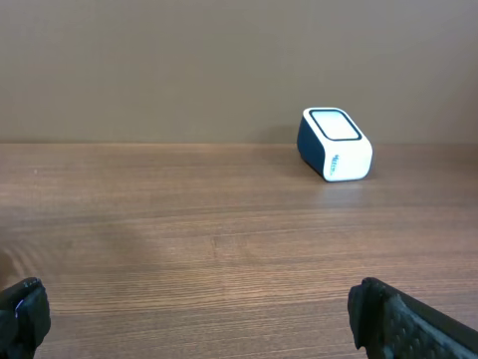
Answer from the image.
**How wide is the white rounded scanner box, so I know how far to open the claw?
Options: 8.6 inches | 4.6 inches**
4.6 inches

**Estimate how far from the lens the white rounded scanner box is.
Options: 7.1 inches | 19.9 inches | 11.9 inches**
19.9 inches

